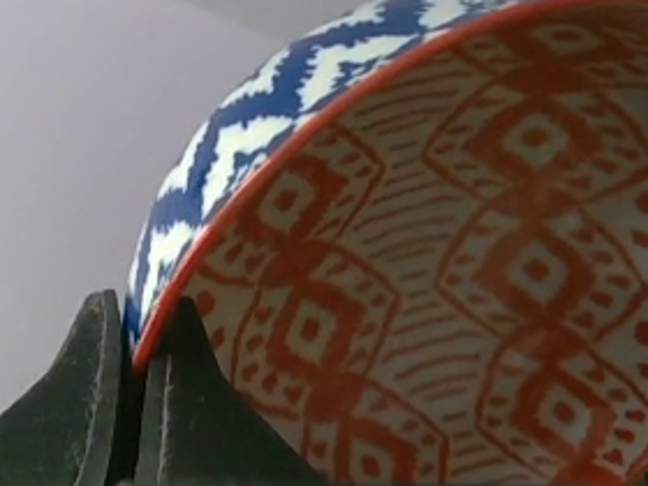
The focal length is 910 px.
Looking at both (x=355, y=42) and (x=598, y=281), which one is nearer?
(x=355, y=42)

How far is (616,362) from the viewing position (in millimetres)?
191

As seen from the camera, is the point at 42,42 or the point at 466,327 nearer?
the point at 466,327

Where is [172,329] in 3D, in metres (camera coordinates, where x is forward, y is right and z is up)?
(0.121, -0.020, -0.012)

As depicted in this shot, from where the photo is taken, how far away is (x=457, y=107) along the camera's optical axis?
16.8cm

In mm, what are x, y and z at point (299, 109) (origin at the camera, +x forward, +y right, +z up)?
(115, -3, 17)

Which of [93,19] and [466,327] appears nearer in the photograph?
[466,327]

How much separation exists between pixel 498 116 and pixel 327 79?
0.061 metres

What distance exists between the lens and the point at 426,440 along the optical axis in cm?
19.3

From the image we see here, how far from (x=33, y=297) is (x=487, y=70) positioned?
0.784 meters

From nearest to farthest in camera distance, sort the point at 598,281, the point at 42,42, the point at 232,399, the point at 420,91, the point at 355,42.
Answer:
the point at 232,399, the point at 355,42, the point at 420,91, the point at 598,281, the point at 42,42

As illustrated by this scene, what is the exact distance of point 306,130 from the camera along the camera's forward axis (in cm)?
11.2

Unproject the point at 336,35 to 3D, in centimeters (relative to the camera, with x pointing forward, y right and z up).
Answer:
(12.6, 0.2, 2.9)

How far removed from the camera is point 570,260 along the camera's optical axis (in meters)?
0.189

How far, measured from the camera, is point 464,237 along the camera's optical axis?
18.7cm

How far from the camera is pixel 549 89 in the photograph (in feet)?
0.544

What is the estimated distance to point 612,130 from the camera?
0.567 feet

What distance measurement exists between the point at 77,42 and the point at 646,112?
805 millimetres

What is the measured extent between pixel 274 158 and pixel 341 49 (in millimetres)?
20

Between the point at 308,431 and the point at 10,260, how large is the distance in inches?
29.45

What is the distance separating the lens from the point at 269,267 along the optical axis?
17.4cm

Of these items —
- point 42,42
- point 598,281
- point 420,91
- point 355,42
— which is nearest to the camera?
point 355,42

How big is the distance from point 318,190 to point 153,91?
0.780 m
